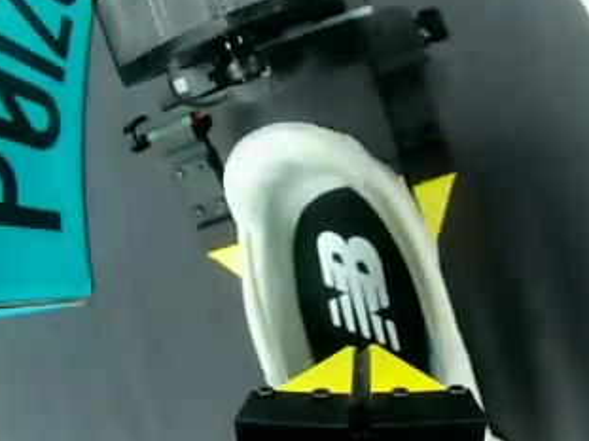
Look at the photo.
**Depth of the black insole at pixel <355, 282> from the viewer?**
Approximately 18.2 cm.

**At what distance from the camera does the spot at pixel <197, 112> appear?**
Approximately 17.2 cm.

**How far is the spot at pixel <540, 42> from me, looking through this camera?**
Approximately 20.0 cm.

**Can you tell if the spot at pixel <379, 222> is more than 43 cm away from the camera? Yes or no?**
No.

